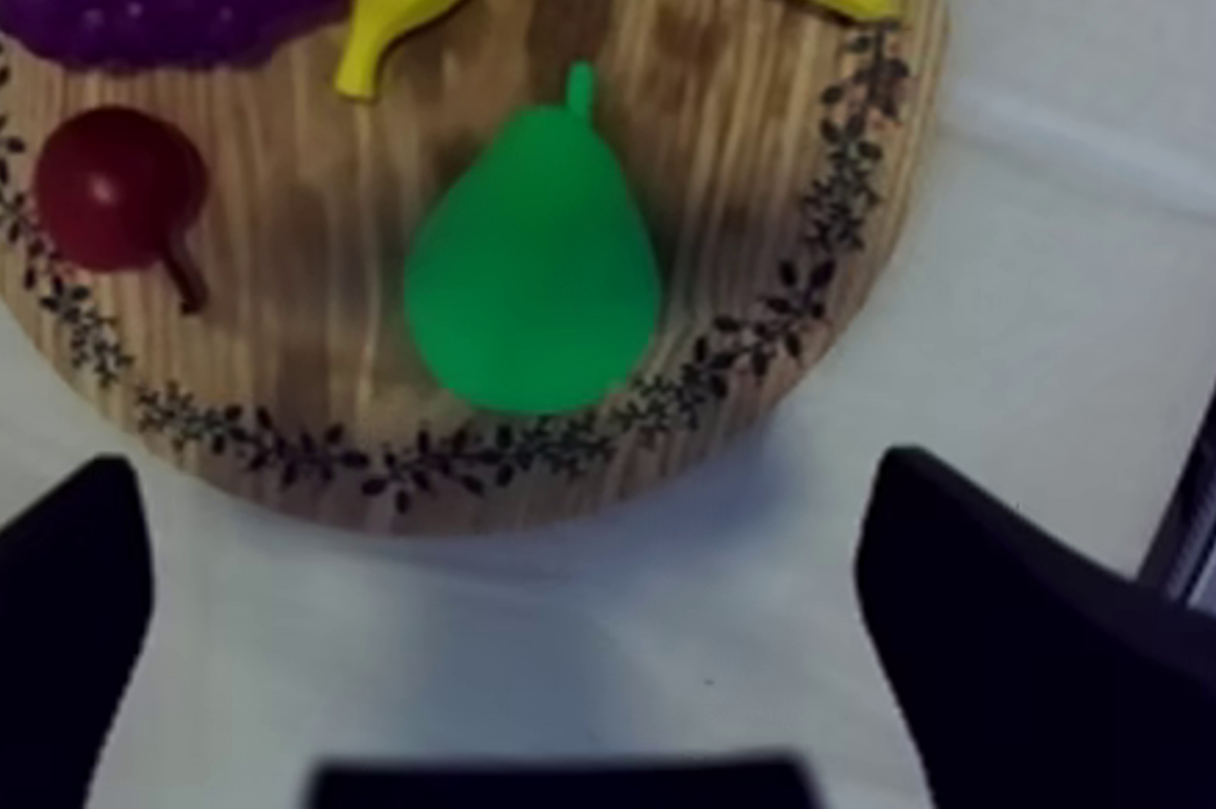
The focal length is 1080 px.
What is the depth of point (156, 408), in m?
0.36
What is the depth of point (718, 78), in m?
0.32
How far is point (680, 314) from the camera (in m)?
0.33
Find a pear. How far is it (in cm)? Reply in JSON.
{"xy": [527, 281], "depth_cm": 28.3}
